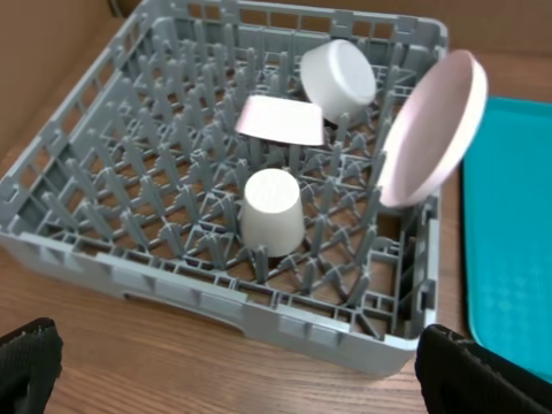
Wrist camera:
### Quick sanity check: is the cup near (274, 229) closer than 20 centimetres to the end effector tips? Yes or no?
No

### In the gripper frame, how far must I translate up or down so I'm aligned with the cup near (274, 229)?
Down by 12.2 centimetres

